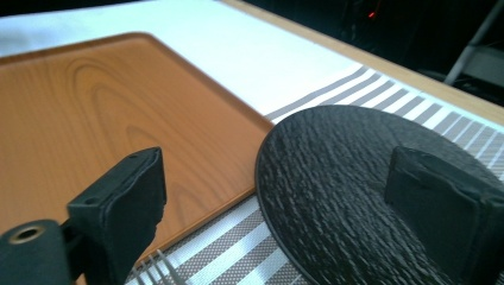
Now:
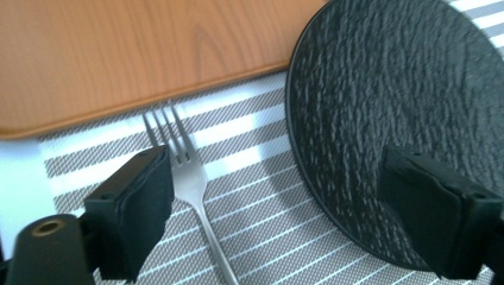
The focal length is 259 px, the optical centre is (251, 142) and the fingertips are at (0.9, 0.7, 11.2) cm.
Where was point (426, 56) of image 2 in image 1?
[363, 142]
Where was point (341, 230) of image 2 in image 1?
out of view
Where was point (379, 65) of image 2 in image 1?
[331, 161]
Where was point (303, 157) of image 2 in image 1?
[299, 258]
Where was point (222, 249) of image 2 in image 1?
out of view
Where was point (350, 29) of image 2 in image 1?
[293, 144]
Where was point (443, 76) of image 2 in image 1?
[386, 151]
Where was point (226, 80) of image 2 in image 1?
[207, 217]
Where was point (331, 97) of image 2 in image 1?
[302, 198]
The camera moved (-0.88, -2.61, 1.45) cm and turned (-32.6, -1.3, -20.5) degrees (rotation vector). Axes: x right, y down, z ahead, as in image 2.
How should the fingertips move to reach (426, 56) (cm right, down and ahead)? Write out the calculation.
In image 1: (363, 142)
Lens distortion: small
Without the rotation = (363, 142) rotated by (32.6, 1.3, 20.5) degrees = (406, 31)
Shift in y = 31 − 56 = -25 px
Pixels from centre = 31 − 142 = -111 px
Depth = (focal length × move down − pixels from centre × move ahead) / shift = (259 × (-2.61) − (-111) × 1.45) / (-25) = (-675.99 − (-160.95)) / (-25) = -515.04 / (-25) = 20.6 cm
Right of the camera = (x − centre x) × depth / focal length = (426 − 251) × 20.6 / 259 = 13.9 cm
Down from the camera = (y − centre y) × depth / focal length = (56 − 142) × 20.6 / 259 = -6.8 cm
Offset = (right, down, depth) − fingertips = (13.9, -6.8, 20.6) − (0.9, 0.7, 11.2) = (13.0, -7.5, 9.4) cm
Is that point where the fingertips would close? no
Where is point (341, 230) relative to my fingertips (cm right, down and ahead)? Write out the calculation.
In image 1: out of view, so can't triangulate
Depth by eye ≈ 15.6 cm
Right of the camera = (x − centre x) × depth / focal length = (341 − 251) × 15.6 / 259 = 5.4 cm
Down from the camera = (y − centre y) × depth / focal length = (230 − 142) × 15.6 / 259 = 5.3 cm
Offset = (right, down, depth) − fingertips = (5.4, 5.3, 15.6) − (0.9, 0.7, 11.2) = (4.5, 4.6, 4.4) cm
Is that point where the fingertips would close? no
